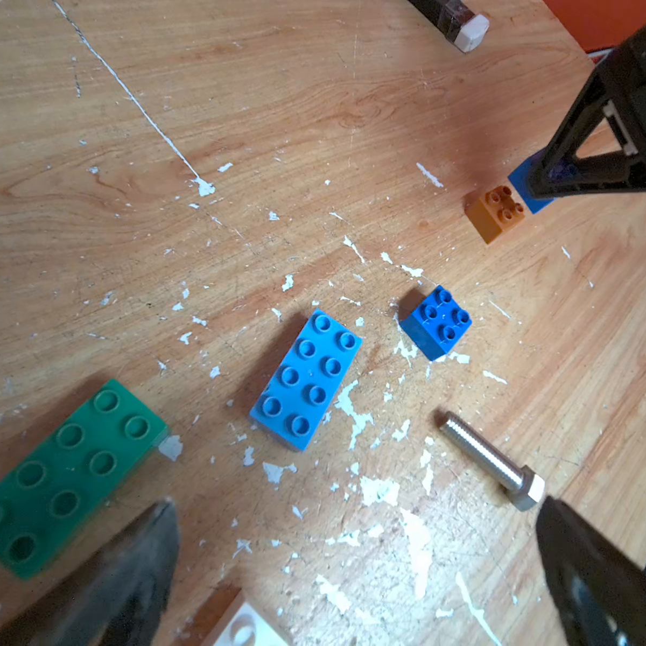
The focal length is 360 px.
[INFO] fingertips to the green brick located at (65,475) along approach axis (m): 0.037
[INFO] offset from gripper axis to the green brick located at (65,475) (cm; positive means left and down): [11.3, 3.0]
